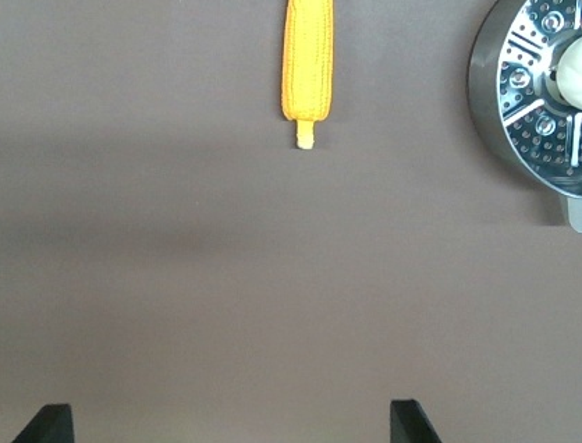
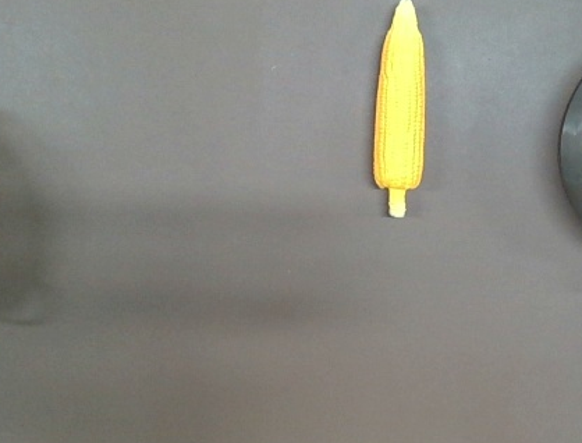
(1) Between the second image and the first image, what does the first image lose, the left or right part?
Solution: Left
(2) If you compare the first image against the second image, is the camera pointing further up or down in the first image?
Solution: Down
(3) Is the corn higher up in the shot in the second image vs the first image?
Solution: No
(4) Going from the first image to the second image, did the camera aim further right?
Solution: No
